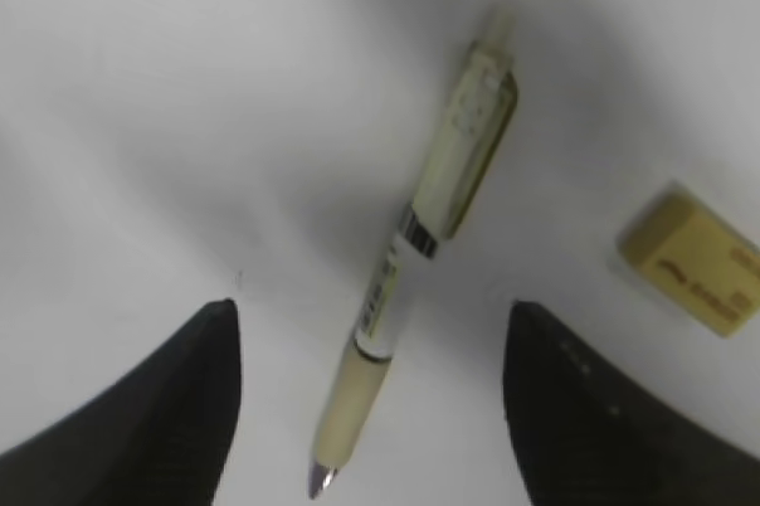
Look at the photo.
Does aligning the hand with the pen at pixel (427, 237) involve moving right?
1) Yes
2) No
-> 1) Yes
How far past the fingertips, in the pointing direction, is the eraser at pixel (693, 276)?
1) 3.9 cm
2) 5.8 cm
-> 1) 3.9 cm
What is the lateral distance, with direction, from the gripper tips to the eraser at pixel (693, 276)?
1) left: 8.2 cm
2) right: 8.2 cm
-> 2) right: 8.2 cm
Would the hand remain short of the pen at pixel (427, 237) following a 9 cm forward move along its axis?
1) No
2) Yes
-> 1) No
